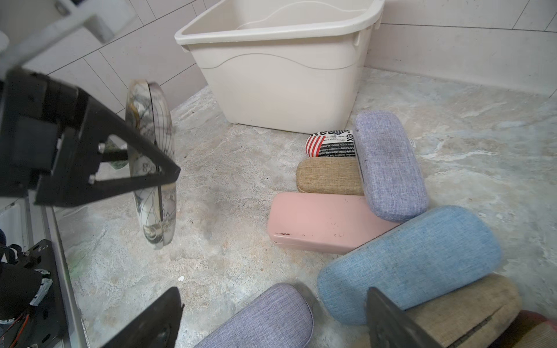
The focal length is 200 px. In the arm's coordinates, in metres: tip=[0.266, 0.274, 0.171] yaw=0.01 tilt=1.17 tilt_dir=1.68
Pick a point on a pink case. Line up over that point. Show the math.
Pink case: pixel (323, 222)
Where the gripper would land: (298, 330)
Offset right in the picture ≈ 0.042 m
Offset up in the picture ≈ 0.104 m
Picture right, in the arm's axes = (cos(yaw), sin(yaw)) = (cos(0.01), sin(0.01)) = (1.000, 0.010)
Picture up, in the arm's axes = (-sin(yaw), cos(yaw)) = (-0.010, 1.000)
Move = offset right × picture right + offset up × picture up = 0.042 × (1.000, 0.010) + 0.104 × (-0.010, 1.000) = (0.041, 0.104) m
New position = tip + move = (0.266, 0.274) + (0.041, 0.104) = (0.307, 0.378) m
Length of the move = √(0.041² + 0.104²) = 0.112 m
Lined up to begin with (within 0.02 m)? 0.112 ≥ 0.02, so no
